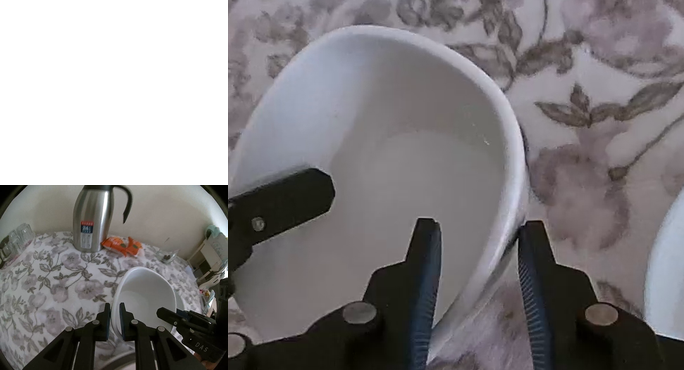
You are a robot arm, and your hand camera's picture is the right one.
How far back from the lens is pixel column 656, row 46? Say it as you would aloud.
Twenty-two centimetres.

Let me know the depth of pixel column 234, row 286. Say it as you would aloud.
Eleven centimetres.

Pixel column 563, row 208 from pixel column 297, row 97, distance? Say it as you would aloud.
Fourteen centimetres.

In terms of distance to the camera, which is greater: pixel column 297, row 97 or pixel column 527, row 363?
Pixel column 527, row 363.

